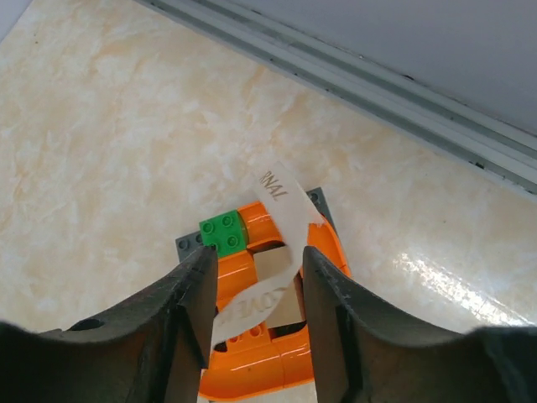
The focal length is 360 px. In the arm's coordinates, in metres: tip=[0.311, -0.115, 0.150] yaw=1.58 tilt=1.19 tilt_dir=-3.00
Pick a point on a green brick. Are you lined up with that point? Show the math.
Green brick: at (223, 232)
Spot straight below the gripper: (317, 282)
Offset right in the picture ~ -0.063 m
Offset up in the picture ~ 0.035 m
Picture right, in the arm's axes = (cos(yaw), sin(yaw)) = (cos(1.58), sin(1.58)) = (-0.009, 1.000)
Picture up, in the arm's axes = (-sin(yaw), cos(yaw)) = (-1.000, -0.009)
Move = offset right * picture right + offset up * picture up = -0.063 * (-0.009, 1.000) + 0.035 * (-1.000, -0.009) = (-0.034, -0.063) m
New position = tip + move = (0.311, -0.115) + (-0.034, -0.063) = (0.277, -0.178) m
Distance to move = sqrt((-0.034)**2 + (-0.063)**2) = 0.072 m
Lined up (within 0.02 m)? 0.072 >= 0.02, so no
